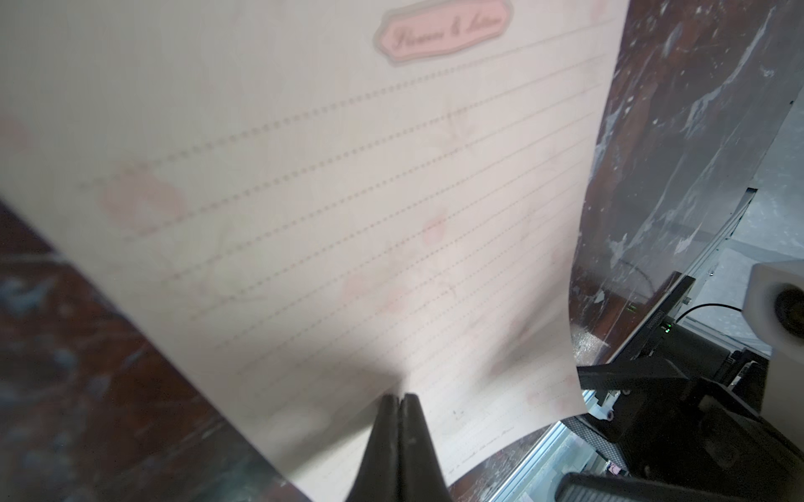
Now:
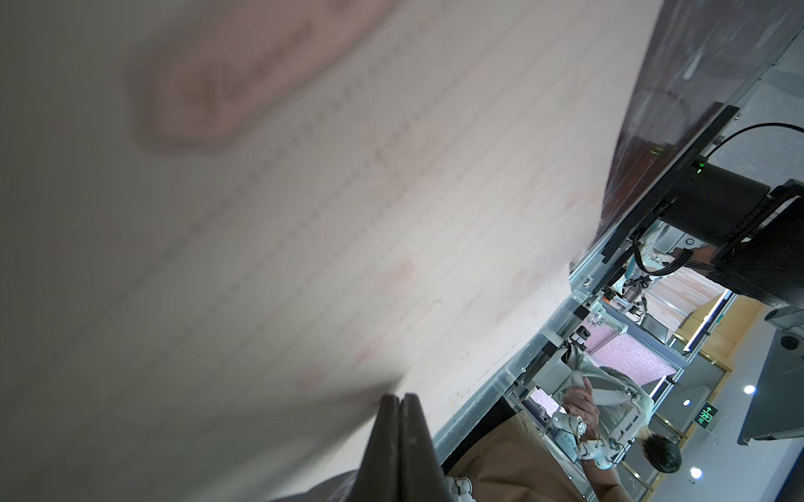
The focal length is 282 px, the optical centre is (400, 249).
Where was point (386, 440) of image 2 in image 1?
on the gripper
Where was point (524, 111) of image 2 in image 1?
[473, 369]
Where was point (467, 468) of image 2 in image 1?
out of view
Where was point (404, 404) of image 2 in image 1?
on the gripper
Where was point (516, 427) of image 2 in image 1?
out of view
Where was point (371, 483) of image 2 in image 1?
on the gripper
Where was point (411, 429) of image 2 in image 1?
on the gripper
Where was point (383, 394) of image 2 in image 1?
on the gripper
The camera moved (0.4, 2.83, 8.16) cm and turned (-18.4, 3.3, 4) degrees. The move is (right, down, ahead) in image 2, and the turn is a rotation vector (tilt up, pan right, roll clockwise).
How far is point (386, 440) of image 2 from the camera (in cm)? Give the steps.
Match in image 1: it moves with the camera, so can't triangulate
Depth by eye ≈ 7.3 cm
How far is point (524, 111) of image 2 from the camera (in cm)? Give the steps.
Match in image 1: (473, 369)
Lens distortion: small
With the camera's turn undone = (473, 369) rotated by (18.4, -3.3, -4) degrees = (456, 267)
Parallax in y = 267 − 111 = 156 px
Pixels from centre = 267 − 249 = 18 px
Depth = (focal length × move down − pixels from centre × move ahead) ÷ parallax = (282 × 2.83 − 18 × 8.16) ÷ 156 = (798.06 − 146.88) ÷ 156 = 651.18 ÷ 156 = 4.2 cm
